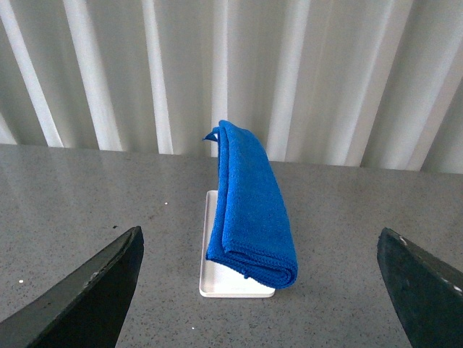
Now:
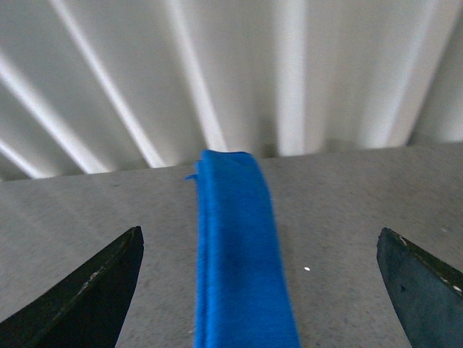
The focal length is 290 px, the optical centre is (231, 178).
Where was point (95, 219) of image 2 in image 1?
[106, 177]
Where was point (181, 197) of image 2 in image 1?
[184, 174]
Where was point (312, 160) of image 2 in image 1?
[290, 167]
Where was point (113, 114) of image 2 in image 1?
[145, 101]
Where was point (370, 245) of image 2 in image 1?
[332, 215]
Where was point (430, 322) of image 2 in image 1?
on the gripper
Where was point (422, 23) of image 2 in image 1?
[370, 72]
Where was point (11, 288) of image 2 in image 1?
[20, 210]
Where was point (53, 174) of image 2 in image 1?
[70, 145]
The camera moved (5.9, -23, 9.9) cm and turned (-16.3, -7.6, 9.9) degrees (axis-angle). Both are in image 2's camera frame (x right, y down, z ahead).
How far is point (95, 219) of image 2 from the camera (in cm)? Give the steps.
Match in image 1: (106, 177)
Lens distortion: small
Corrected for the turn = (106, 177) rotated by (16.3, 7.6, -9.9) degrees = (141, 113)
Disparity in y = 113 - 219 = -106 px
Pixels from centre = 113 - 178 = -65 px
Depth = (focal length * move down - pixels from centre * move ahead) / disparity = (290 * (-23) - (-65) * 9.9) / (-106) = (-6670 - (-643.5)) / (-106) = -6026.5 / (-106) = 56.9 cm
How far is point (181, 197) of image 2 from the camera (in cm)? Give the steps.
Match in image 1: (184, 174)
Lens distortion: small
Corrected for the turn = (184, 174) rotated by (16.3, 7.6, -9.9) degrees = (214, 95)
Disparity in y = 95 - 197 = -102 px
Pixels from centre = 95 - 178 = -83 px
Depth = (focal length * move down - pixels from centre * move ahead) / disparity = (290 * (-23) - (-83) * 9.9) / (-102) = (-6670 - (-821.7)) / (-102) = -5848.3 / (-102) = 57.3 cm
